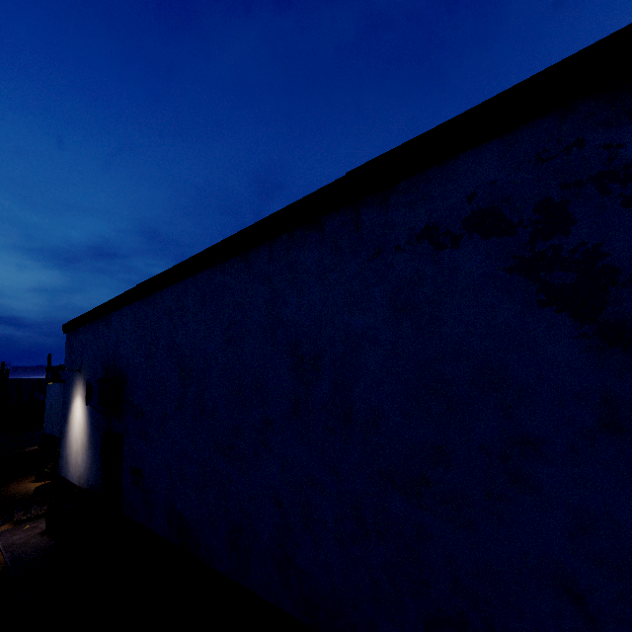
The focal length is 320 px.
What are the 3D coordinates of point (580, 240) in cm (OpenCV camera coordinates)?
(164, -47, 197)

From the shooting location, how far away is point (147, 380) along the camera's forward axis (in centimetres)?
574

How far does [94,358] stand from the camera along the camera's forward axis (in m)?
7.75

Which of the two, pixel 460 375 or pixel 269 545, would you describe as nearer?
pixel 460 375

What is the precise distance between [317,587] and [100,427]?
250 inches

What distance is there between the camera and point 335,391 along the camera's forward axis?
3062 millimetres

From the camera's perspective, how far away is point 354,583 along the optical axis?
277cm

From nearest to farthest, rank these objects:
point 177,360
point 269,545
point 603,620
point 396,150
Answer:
1. point 603,620
2. point 396,150
3. point 269,545
4. point 177,360

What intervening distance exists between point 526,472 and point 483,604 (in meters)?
0.97

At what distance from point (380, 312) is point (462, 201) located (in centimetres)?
108

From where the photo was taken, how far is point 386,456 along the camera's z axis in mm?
2670

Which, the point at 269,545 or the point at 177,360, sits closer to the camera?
the point at 269,545

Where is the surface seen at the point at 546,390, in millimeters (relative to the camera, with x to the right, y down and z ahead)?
(1469, 475, 2014)

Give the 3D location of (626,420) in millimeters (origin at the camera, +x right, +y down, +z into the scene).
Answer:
(1743, 585, 1773)

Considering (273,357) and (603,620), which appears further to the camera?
(273,357)

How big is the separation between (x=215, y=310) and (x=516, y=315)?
366 cm

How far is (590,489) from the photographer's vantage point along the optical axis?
6.06 feet

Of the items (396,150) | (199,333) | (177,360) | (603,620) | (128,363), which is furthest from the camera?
(128,363)

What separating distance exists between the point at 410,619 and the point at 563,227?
3061 mm

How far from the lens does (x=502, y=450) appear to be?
7.02 feet

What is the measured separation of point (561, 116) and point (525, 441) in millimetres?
2152

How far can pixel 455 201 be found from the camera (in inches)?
97.3

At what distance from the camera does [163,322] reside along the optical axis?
5.52m
